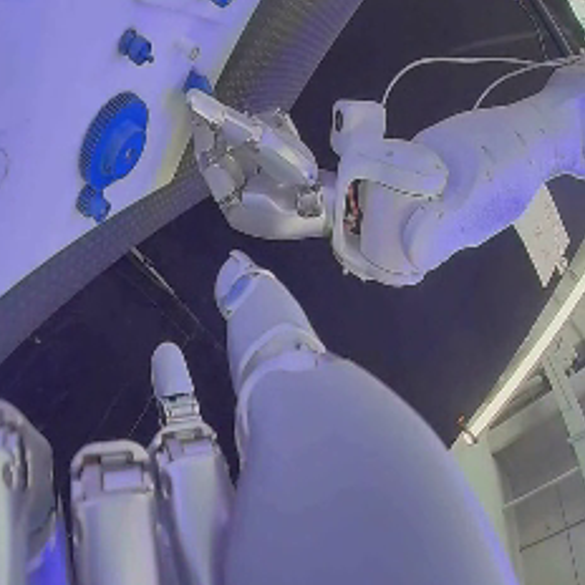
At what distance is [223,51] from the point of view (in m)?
0.308

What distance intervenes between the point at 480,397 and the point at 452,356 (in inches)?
6.86

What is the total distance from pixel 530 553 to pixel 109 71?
10.468ft

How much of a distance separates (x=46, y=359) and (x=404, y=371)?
1021mm

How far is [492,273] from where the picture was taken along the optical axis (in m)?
1.076

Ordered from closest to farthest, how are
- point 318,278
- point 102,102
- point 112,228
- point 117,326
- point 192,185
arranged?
point 102,102
point 112,228
point 192,185
point 117,326
point 318,278

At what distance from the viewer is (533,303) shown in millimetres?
1094

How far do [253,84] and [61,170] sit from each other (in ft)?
1.027

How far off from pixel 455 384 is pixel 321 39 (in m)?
0.944

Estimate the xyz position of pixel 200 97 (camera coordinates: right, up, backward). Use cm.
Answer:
(-7.4, 13.7, -27.6)

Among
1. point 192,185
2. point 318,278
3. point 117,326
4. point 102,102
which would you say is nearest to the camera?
point 102,102

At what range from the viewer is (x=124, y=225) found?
1.155 feet

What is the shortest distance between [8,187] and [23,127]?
0.099 feet

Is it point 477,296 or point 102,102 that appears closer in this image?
point 102,102

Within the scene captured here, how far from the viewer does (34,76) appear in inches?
5.07

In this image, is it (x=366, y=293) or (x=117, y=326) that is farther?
(x=366, y=293)

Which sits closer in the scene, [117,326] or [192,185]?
[192,185]

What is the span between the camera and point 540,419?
2393 mm

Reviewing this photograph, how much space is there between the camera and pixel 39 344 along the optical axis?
0.628 meters

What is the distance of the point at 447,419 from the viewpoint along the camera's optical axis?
109.2cm

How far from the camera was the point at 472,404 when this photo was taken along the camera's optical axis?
1.096 metres

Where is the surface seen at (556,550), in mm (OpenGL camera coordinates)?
(2118, -1427, -1839)

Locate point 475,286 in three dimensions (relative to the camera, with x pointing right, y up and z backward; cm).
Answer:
(61.4, 4.4, -107.4)
